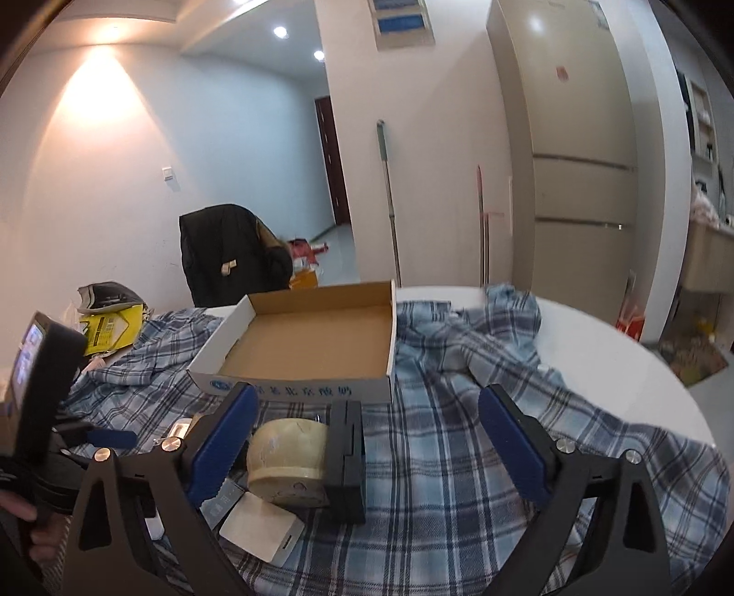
(1) Which is at a greater distance from the camera, the surface at 309,196 or the surface at 277,107?
A: the surface at 277,107 B: the surface at 309,196
Solution: B
(2) Between the surface at 540,336 and the surface at 256,124, which is nearer the lens?
A: the surface at 256,124 B: the surface at 540,336
Solution: B
(3) The surface at 408,212: how much farther than the surface at 202,392?
A: 82 centimetres B: 120 centimetres C: 56 centimetres
Solution: B
(4) Depth of the surface at 311,148 from the viewer?
A: 358 centimetres B: 93 centimetres C: 229 centimetres D: 146 centimetres
Solution: A
(5) how far between the surface at 202,392 and the surface at 311,148
A: 2688 centimetres B: 1435 centimetres C: 766 centimetres D: 409 centimetres
Solution: D
